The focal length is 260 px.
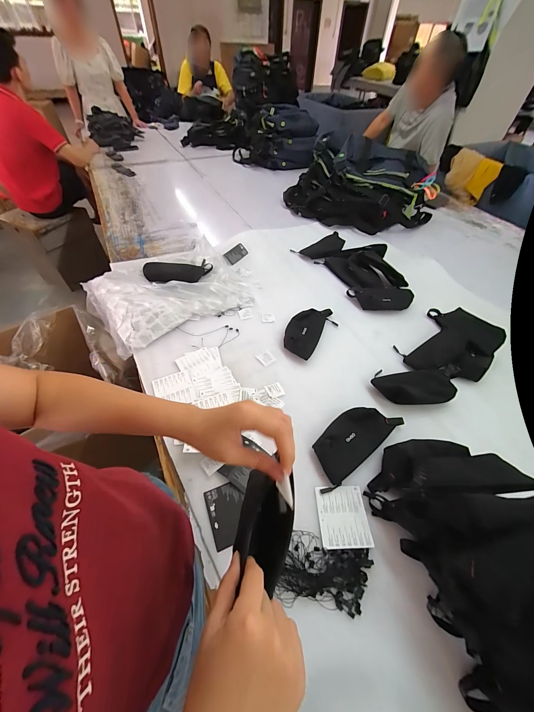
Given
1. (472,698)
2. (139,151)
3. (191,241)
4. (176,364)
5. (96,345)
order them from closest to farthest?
(472,698)
(176,364)
(96,345)
(191,241)
(139,151)

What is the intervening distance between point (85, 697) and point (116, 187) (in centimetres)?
180.7

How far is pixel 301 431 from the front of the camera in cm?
59.6

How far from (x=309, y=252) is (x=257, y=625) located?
1.075 metres

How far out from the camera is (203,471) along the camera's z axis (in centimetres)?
51.6

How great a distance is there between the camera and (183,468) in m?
0.521

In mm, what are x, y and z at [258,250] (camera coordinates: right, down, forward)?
(-32, -425, 1050)

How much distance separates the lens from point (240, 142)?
1923 millimetres

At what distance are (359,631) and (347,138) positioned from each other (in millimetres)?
1807

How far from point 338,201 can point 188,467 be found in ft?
4.331

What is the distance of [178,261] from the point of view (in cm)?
92.3

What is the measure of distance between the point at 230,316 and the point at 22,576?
2.296 feet

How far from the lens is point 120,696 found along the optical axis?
18.8 centimetres

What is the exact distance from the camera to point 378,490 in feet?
1.649

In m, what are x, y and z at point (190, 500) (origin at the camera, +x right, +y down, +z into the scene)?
(-0.144, 0.270, 0.488)

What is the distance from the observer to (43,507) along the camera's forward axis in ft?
0.635

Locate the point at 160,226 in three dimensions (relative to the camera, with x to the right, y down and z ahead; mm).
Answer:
(-496, -599, 1206)

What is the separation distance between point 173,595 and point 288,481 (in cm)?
17.3

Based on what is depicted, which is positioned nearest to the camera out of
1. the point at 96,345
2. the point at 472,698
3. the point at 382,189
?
the point at 472,698

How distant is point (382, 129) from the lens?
2.039 m

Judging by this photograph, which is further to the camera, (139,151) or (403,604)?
(139,151)

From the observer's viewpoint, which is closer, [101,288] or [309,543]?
[309,543]

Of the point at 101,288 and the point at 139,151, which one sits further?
the point at 139,151
